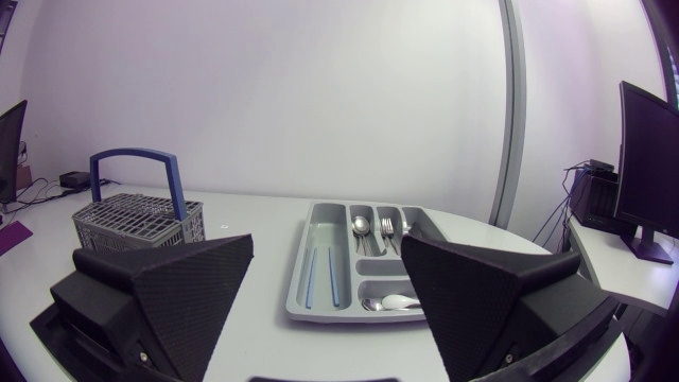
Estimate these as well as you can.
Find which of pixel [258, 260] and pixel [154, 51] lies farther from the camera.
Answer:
Of the two, pixel [258, 260] and pixel [154, 51], the farther is pixel [154, 51].
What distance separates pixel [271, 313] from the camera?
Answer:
The camera's distance to pixel [271, 313] comes out to 28.8 cm.
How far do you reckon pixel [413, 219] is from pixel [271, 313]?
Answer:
Between pixel [413, 219] and pixel [271, 313], the distance is 42.7 cm.
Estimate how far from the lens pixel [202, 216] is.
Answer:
The camera's distance to pixel [202, 216] comes out to 34.0 cm.
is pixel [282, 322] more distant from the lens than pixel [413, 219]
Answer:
No
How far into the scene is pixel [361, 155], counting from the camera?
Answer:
The depth of pixel [361, 155] is 79.3 cm.
